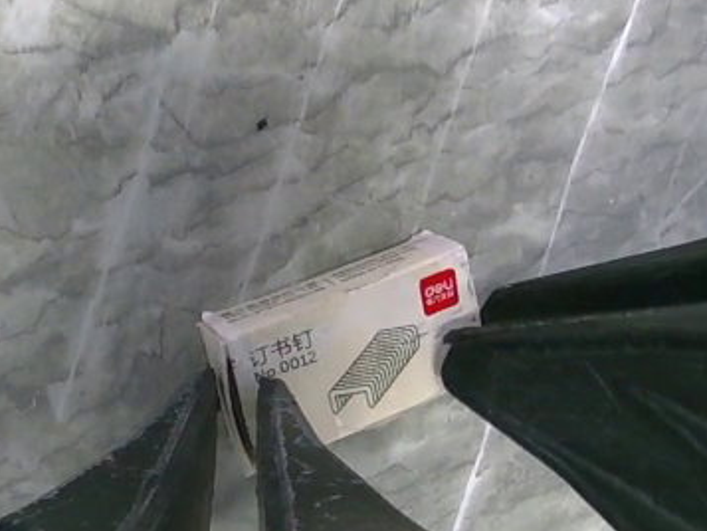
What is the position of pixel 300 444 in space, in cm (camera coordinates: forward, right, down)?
(10.6, -0.7, 2.5)

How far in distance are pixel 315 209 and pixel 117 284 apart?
0.04 meters

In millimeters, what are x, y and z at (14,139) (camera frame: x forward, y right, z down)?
(130, -59, -22)

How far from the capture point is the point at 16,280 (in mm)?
135

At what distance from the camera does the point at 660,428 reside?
136 millimetres

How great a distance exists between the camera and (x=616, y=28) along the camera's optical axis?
0.632ft

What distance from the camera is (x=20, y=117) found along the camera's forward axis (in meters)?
0.13

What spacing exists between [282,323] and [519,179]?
2.87 inches

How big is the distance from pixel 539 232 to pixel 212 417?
10.6 centimetres

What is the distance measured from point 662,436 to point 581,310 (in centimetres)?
3.9

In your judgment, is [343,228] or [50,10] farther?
[343,228]

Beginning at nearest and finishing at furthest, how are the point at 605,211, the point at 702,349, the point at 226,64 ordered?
the point at 702,349 → the point at 226,64 → the point at 605,211

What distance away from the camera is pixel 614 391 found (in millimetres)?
138

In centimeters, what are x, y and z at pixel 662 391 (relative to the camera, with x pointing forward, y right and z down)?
(13.3, 5.1, 2.1)

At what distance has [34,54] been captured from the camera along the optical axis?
5.09 inches

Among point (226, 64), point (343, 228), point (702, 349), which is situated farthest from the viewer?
point (343, 228)

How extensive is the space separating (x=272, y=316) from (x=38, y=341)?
0.04 meters

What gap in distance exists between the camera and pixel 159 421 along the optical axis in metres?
0.11

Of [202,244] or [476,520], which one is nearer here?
[202,244]

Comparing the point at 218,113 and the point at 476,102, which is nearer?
the point at 218,113

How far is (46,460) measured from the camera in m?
0.14

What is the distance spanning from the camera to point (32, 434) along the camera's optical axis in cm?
14.2
